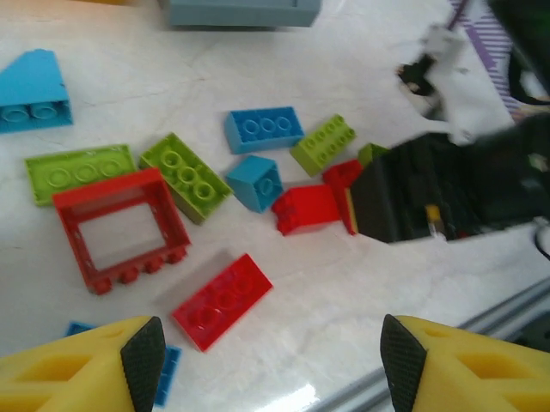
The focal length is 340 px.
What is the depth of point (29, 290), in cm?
19.8
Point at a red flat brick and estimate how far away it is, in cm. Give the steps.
Position in the image: (222, 300)
Edge pixels: (185, 334), (261, 272)
Size in pixels = sqrt((261 - 185)^2 + (334 - 272)^2) = 98 px
Physical size: about 6.4 cm
Distance from the camera = focal length * physical size / size in pixels = 340 * 6.4 / 98 = 22.2 cm
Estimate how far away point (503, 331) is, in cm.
34.0
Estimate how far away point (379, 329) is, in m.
0.286
